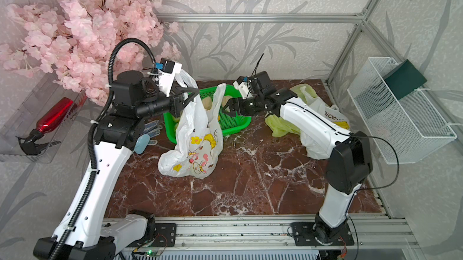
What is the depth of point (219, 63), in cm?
118.7
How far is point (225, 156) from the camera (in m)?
0.944
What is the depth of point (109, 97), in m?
0.481
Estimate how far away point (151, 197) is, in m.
0.836
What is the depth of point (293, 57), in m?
1.164
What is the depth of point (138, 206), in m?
0.815
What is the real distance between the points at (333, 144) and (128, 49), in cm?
65.4
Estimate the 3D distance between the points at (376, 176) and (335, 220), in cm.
46.3
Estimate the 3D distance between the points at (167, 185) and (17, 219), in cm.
44.5
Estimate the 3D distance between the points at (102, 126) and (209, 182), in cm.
54.2
